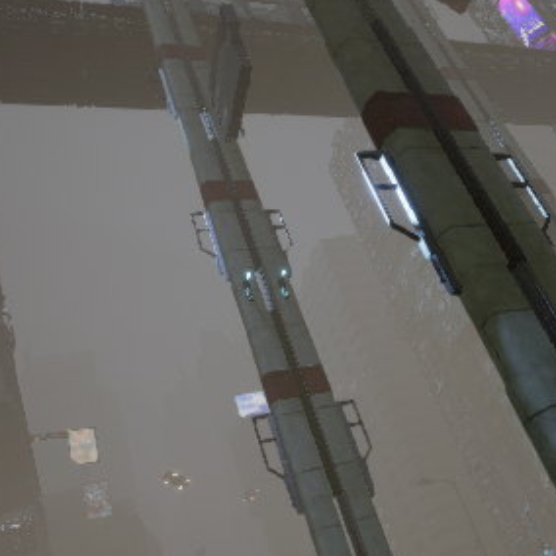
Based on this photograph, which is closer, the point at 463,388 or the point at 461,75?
the point at 461,75

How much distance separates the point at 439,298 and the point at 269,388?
6159 centimetres

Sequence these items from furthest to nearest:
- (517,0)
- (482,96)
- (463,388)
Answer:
1. (463,388)
2. (517,0)
3. (482,96)

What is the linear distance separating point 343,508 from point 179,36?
2357 centimetres

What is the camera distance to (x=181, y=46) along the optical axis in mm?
31363

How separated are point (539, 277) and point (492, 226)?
1.23m

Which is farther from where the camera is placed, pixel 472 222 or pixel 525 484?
pixel 525 484

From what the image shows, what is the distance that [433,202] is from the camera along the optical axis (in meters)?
11.2

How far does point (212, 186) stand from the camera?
25.8 meters

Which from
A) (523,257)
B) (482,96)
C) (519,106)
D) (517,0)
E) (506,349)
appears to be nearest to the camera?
(506,349)

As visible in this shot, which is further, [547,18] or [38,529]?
[38,529]

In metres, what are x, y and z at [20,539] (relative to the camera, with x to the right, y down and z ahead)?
(-28.23, 29.24, 68.52)

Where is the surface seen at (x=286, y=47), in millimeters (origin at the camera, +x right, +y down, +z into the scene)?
(739, -12732, 37969)

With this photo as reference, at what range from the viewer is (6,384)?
51.1 m

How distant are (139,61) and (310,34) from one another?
32.3ft

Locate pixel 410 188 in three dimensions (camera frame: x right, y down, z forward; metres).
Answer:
(2.49, -1.56, 11.73)

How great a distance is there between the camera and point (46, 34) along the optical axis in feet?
111

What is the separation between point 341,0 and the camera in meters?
15.1

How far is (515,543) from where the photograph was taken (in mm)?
70332

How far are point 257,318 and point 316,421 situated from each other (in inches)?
174

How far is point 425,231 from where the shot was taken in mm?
11030

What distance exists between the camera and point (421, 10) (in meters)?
40.4

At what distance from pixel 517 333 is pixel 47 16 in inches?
1224
